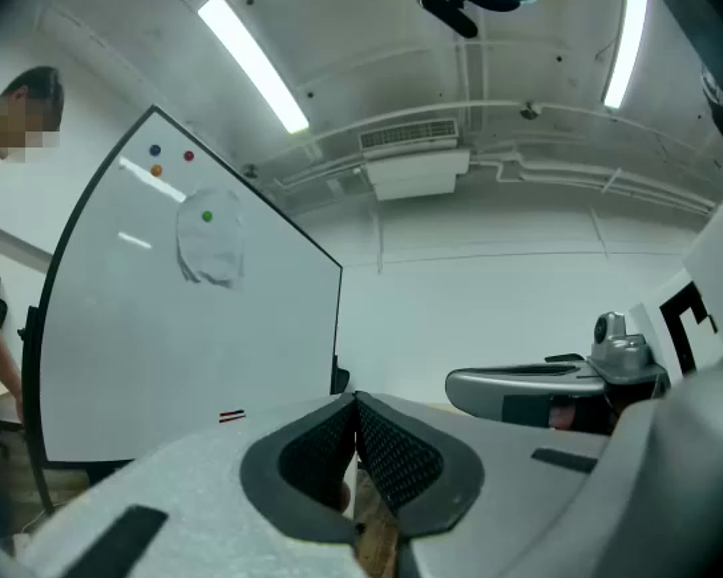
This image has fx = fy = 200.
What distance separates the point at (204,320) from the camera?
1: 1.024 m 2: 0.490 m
2
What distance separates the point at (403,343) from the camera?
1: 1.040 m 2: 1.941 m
2
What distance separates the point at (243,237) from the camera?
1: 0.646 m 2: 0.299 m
1
